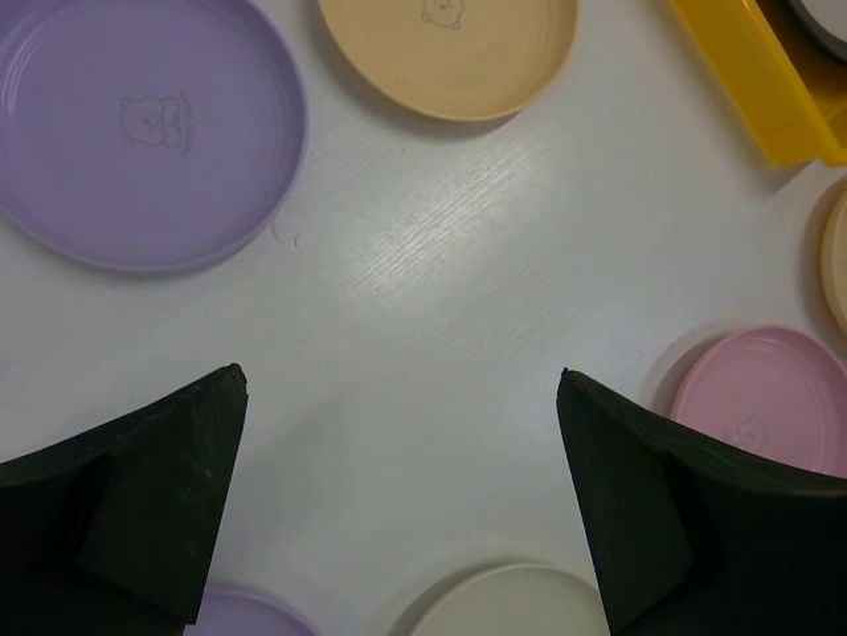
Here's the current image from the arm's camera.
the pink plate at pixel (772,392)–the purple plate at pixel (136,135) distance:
539 mm
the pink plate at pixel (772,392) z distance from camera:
455 mm
